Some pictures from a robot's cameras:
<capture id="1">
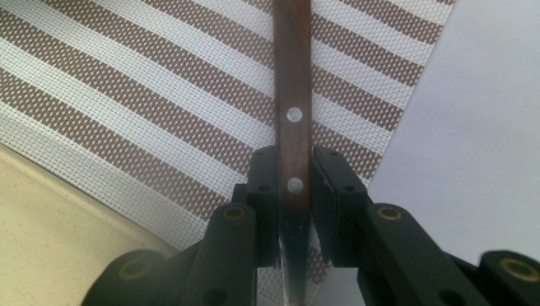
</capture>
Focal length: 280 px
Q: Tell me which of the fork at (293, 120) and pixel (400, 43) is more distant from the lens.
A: Pixel (400, 43).
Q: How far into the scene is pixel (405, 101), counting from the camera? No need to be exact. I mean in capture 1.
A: The camera is 12 centimetres from pixel (405, 101).
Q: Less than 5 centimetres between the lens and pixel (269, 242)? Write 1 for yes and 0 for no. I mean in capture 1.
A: 0
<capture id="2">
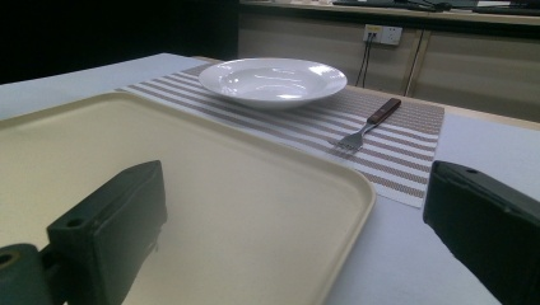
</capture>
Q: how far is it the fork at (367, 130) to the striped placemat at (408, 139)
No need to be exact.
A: 5 centimetres
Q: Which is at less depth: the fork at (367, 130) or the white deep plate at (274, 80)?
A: The fork, by the look of it.
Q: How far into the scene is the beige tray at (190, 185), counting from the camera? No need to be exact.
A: The depth is 23 centimetres.
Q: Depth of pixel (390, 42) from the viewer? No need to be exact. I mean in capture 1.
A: Depth: 12 centimetres.
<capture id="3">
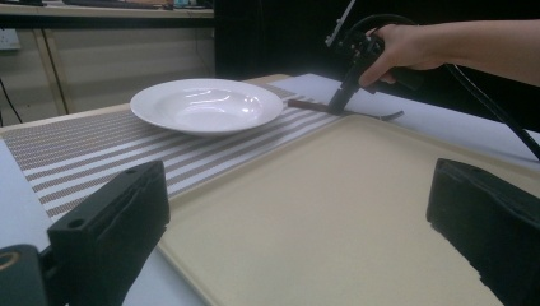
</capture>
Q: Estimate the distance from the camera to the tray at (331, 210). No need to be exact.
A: Its depth is about 26 centimetres.
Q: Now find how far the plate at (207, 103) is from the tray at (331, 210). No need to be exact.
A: ~29 centimetres
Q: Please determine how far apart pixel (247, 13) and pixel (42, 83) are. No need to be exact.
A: Looks like 102 centimetres.
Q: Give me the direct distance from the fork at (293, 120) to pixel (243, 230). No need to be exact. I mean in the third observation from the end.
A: About 4 centimetres.
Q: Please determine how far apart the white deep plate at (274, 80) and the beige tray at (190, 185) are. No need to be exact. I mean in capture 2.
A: About 28 centimetres.
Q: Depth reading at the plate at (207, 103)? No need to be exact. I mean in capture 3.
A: Its depth is about 45 centimetres.
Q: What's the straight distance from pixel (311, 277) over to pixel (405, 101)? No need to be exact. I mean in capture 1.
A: The distance is about 8 centimetres.
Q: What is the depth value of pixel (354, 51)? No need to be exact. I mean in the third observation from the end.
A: Looks like 12 centimetres.
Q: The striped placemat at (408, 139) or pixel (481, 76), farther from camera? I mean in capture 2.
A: Probably pixel (481, 76).
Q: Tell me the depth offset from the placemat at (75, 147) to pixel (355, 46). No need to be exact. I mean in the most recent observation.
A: I'd say 9 centimetres.
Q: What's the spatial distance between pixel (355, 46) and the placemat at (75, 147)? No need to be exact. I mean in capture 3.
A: 40 centimetres
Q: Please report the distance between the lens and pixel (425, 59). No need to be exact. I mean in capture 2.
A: It's 135 centimetres away.
